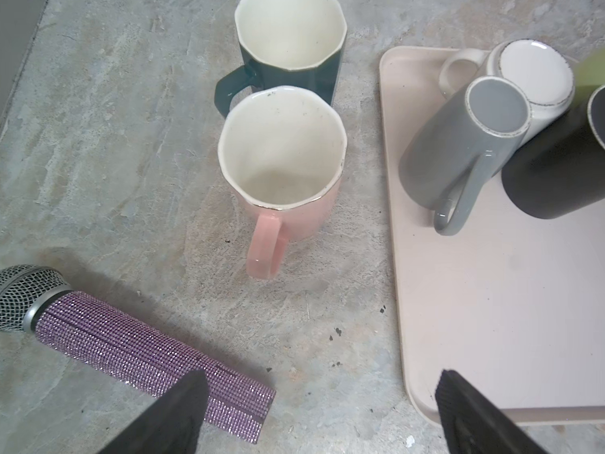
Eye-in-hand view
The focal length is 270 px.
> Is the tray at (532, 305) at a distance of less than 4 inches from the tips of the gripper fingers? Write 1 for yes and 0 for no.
0
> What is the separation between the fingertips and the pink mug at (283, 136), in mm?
175 millimeters
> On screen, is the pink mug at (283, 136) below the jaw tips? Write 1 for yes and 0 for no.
0
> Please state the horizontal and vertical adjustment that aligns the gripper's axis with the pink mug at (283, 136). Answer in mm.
left 29 millimeters, up 52 millimeters
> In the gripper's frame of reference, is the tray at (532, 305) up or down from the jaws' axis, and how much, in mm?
down 95 millimeters
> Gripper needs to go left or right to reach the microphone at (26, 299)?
left
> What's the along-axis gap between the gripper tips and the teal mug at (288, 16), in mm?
203 millimeters
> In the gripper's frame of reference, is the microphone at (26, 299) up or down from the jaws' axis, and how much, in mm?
down 46 millimeters
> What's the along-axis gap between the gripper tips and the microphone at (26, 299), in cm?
9.9 centimeters
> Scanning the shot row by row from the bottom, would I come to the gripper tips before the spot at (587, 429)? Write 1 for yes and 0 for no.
0
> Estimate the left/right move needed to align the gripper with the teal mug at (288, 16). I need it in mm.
left 24 millimeters
